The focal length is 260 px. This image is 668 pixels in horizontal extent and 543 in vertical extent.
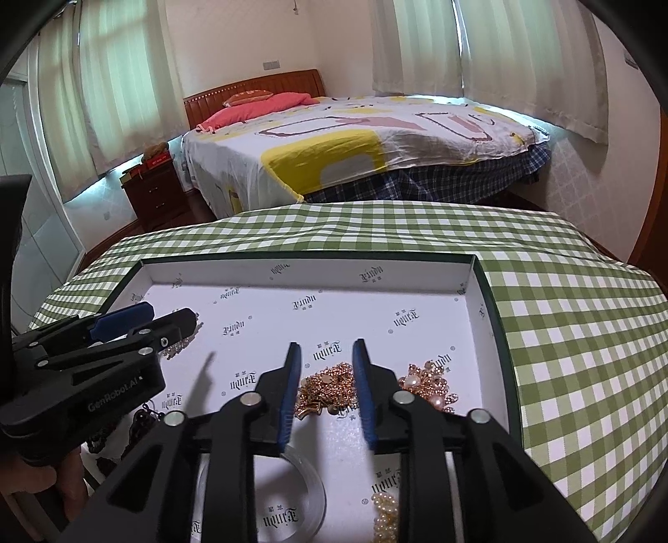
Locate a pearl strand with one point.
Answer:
(384, 514)

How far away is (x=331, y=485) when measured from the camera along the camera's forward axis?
10.2 centimetres

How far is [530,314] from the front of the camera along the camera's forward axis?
0.154 meters

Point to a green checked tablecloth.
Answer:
(564,334)

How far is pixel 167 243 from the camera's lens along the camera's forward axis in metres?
0.322

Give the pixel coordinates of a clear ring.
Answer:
(301, 493)

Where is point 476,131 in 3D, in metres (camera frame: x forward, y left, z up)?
(0.622, -0.506, 0.520)

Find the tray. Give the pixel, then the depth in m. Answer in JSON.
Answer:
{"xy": [376, 257], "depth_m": 0.179}

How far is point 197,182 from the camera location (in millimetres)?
1343

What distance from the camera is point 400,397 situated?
7.6 centimetres

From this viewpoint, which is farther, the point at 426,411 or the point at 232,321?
the point at 232,321

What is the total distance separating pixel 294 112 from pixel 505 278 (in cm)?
144.4

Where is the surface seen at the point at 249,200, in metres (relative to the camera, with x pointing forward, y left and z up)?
(0.400, 0.126, 0.145)

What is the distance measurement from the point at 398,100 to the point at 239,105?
1192mm

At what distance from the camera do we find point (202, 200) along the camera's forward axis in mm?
1907

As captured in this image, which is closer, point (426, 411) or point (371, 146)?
point (426, 411)

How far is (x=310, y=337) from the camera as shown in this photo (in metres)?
0.174

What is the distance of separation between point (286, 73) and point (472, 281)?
2.734 m

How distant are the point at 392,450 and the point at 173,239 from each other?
378 millimetres

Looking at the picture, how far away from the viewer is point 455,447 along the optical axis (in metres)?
0.061

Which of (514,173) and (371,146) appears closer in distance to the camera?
(371,146)
